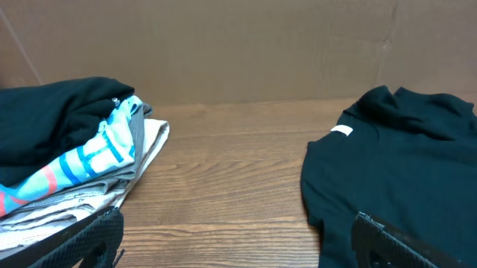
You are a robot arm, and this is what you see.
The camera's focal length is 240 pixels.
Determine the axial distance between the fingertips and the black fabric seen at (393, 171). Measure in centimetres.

23 cm.

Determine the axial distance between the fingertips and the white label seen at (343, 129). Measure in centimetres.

36 cm.

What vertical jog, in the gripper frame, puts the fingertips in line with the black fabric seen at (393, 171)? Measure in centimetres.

Shift 14 cm down.

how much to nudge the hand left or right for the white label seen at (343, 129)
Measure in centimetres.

20 cm to the right, approximately.

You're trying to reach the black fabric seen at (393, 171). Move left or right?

right

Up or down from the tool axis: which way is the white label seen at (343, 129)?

Move down.

